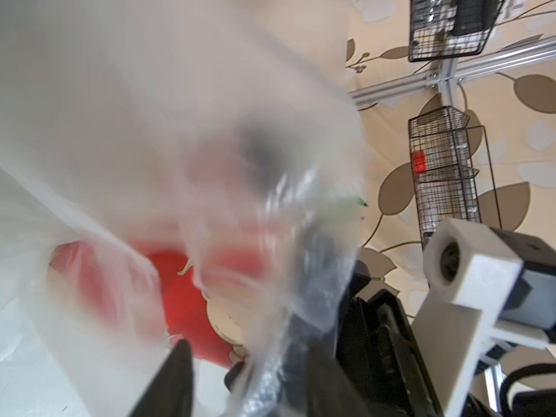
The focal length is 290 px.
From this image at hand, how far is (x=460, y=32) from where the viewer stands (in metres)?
0.370

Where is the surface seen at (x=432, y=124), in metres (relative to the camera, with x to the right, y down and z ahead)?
(0.354, -0.184, 0.696)

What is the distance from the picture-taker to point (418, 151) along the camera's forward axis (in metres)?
0.704

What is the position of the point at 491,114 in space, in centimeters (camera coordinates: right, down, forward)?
(49.9, -20.9, 71.7)

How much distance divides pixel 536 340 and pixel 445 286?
1.80 inches

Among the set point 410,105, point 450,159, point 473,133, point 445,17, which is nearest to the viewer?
point 445,17

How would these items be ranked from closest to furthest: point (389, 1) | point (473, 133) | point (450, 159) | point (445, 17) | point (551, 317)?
point (551, 317)
point (445, 17)
point (389, 1)
point (450, 159)
point (473, 133)

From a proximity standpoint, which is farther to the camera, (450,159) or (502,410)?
(450,159)

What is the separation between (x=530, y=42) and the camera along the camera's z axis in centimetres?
67.1

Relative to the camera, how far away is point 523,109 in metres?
0.696

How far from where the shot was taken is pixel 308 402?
84mm

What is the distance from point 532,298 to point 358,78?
2.347 feet

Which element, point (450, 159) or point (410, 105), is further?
point (410, 105)

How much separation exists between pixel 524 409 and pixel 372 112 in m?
0.752

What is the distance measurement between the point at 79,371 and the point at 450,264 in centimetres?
30.6

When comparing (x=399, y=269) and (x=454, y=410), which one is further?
(x=399, y=269)

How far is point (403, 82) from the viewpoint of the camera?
0.774m

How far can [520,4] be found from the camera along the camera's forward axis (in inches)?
13.42

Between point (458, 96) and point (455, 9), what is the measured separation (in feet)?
1.548

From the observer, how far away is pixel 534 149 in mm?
683

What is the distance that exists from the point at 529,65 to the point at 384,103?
30.6 centimetres

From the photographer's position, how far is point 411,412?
5.78 inches

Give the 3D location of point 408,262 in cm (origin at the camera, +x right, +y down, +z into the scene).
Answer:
(32.0, 12.3, 76.4)
